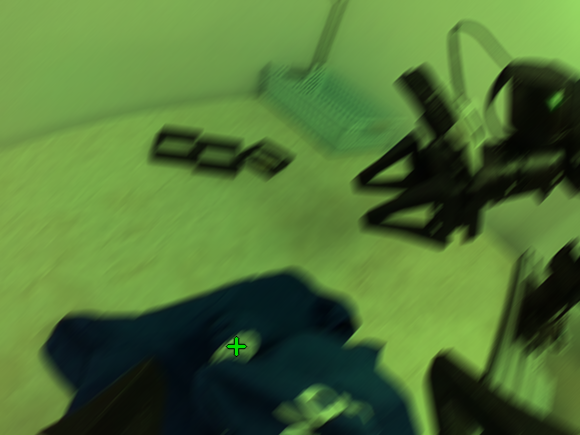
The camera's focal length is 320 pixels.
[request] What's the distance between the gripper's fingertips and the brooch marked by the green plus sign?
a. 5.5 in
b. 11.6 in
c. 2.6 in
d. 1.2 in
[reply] a. 5.5 in
